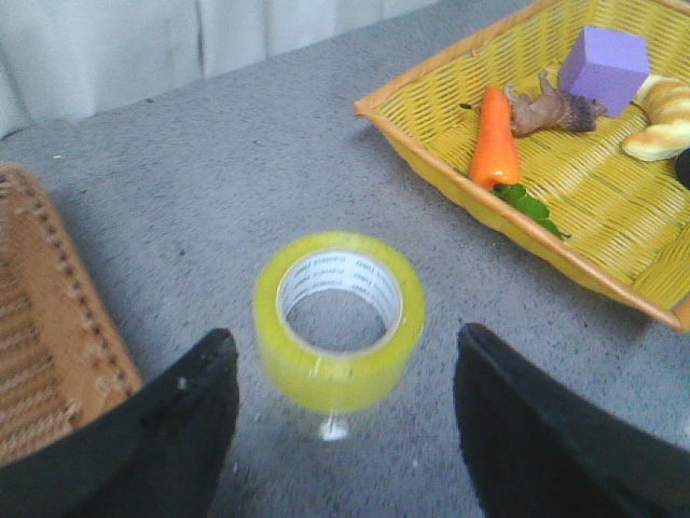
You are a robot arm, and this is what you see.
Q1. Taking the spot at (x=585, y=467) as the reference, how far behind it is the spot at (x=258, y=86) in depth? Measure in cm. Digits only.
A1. 47.6

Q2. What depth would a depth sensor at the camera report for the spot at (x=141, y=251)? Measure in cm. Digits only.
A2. 40.3

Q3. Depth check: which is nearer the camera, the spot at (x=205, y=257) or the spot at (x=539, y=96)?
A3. spot at (x=205, y=257)

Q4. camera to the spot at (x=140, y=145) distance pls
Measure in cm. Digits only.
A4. 47.1

